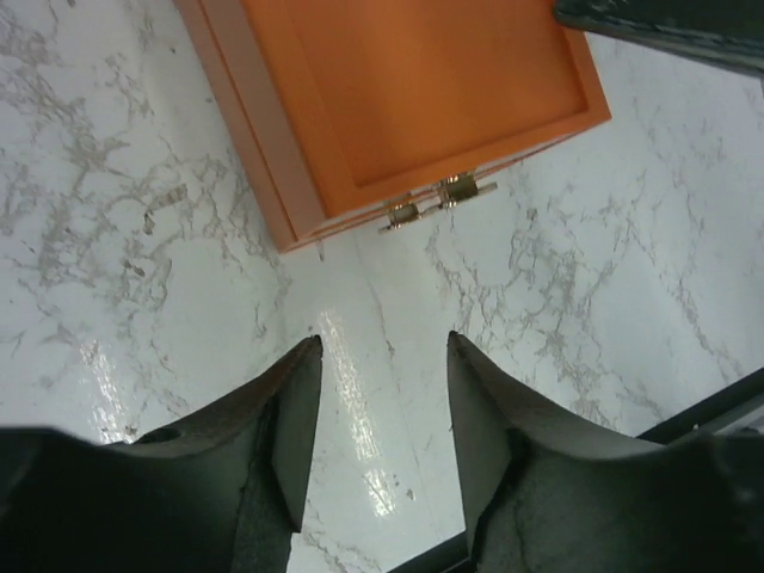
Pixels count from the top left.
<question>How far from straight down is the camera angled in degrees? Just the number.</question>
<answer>21</answer>
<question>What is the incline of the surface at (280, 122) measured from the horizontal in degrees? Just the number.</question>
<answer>89</answer>
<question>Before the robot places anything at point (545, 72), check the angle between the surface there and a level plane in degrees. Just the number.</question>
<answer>2</answer>
